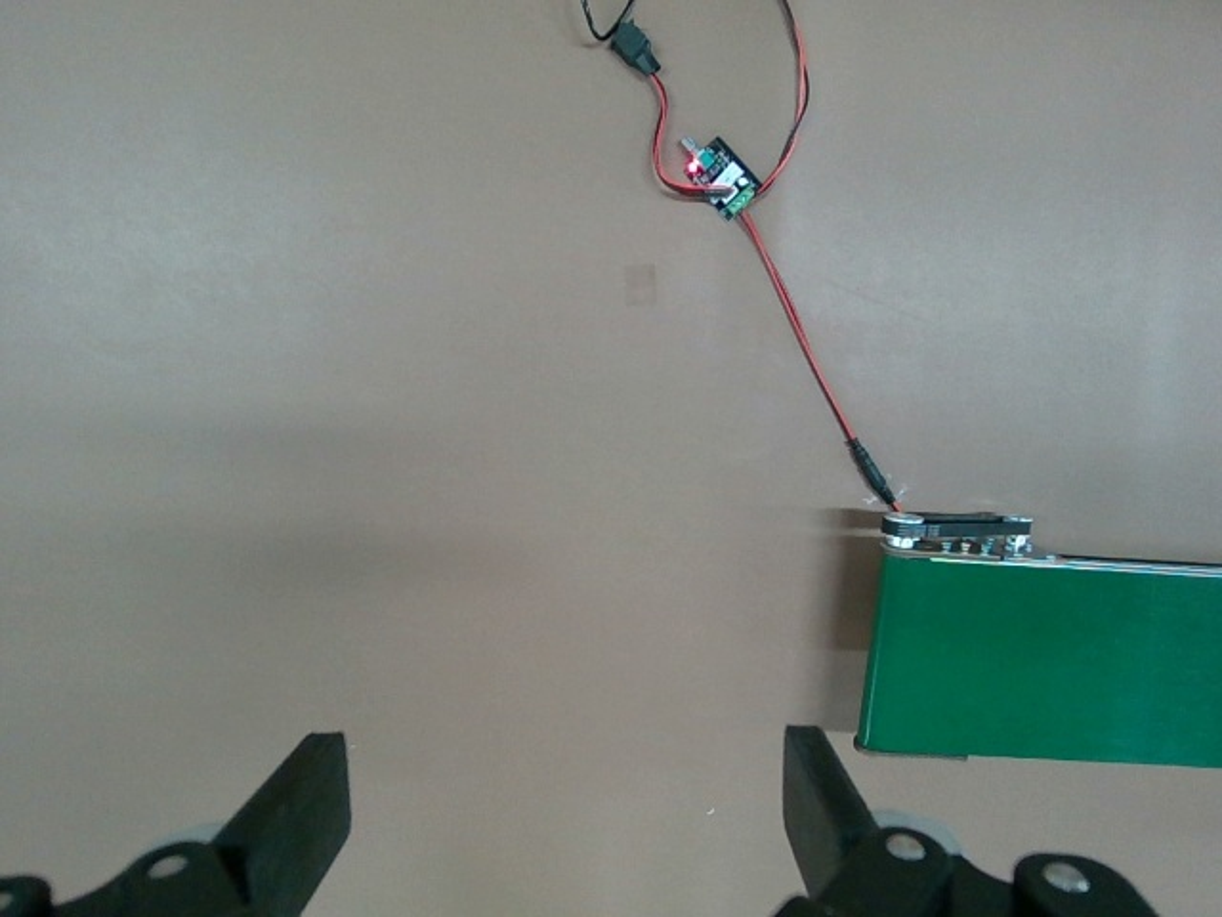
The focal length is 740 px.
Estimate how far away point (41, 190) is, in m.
0.53
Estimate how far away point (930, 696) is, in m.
0.54
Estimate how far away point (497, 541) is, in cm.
58.1
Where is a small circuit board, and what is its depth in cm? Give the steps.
Location: (715, 167)
Endpoints: (687, 138), (747, 205)
Size in pixels = sqrt((747 - 687)^2 + (205 - 138)^2) = 90 px
Actual size ≈ 6.5 cm
Distance from the camera = focal length * actual size / size in pixels = 740 * 6.5 / 90 = 53.4 cm
